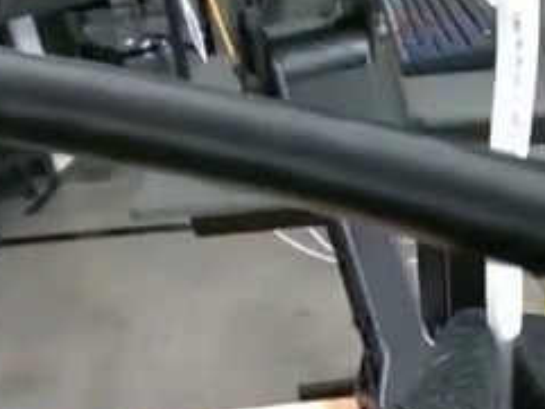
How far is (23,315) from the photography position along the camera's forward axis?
7.908 ft

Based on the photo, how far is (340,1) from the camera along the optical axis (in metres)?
0.489

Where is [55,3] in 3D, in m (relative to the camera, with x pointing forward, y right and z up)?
(2.812, -0.741, 0.711)

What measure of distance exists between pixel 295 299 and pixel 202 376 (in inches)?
15.09

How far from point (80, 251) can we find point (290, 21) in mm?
2359

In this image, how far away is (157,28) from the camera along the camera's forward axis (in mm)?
3549

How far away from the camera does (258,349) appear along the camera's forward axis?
6.713 ft

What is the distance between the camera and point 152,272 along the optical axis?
252.4cm

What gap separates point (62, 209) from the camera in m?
3.065

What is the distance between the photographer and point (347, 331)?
6.680 feet

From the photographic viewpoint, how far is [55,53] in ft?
10.584

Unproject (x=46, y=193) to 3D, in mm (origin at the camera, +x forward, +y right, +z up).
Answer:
(3160, -868, 42)

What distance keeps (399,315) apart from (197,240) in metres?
2.206

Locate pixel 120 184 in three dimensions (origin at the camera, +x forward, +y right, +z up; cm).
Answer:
(321.6, -59.8, 8.2)

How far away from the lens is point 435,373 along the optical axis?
81 millimetres
